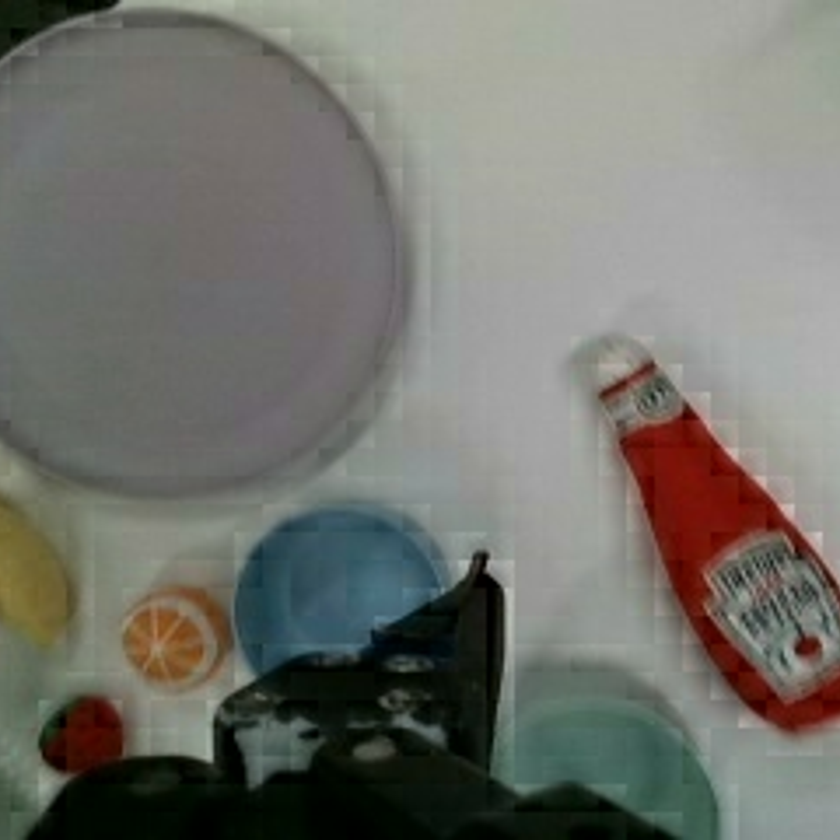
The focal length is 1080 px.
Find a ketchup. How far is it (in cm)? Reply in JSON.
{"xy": [768, 607], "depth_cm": 49.9}
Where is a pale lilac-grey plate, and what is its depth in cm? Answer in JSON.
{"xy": [138, 404], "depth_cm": 52.2}
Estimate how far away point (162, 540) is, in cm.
52.9
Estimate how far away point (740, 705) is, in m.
0.542
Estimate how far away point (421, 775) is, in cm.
9.7
